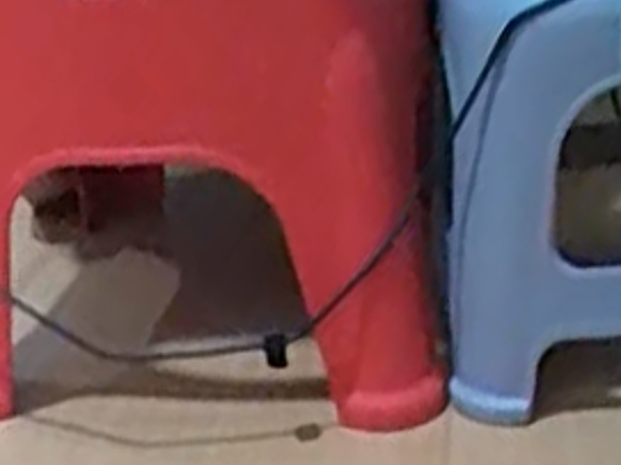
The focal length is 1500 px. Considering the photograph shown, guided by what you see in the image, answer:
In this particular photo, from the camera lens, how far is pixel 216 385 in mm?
1112

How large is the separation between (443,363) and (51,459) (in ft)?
0.938

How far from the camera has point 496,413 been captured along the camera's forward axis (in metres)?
1.014

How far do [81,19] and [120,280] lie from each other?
0.370 m

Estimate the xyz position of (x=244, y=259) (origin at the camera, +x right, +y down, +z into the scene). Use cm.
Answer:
(-5.7, 2.4, 128.5)

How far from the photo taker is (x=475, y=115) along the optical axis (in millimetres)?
1016

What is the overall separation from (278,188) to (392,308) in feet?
0.377

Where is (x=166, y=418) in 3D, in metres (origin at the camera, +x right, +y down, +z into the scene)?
(-0.104, 0.134, 1.079)

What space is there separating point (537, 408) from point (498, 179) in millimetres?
158

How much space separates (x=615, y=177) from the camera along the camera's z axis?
1.324m

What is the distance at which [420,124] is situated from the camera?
1.074m

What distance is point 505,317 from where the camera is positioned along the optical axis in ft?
3.453

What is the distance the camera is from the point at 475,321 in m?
1.070

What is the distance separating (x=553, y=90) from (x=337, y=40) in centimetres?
16.1

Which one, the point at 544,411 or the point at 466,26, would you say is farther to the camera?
the point at 466,26

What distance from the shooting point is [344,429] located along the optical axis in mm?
1028

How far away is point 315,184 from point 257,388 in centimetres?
17.1

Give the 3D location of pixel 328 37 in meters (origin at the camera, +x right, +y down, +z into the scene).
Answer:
(0.013, -0.135, 1.041)

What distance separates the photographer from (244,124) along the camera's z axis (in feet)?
3.348
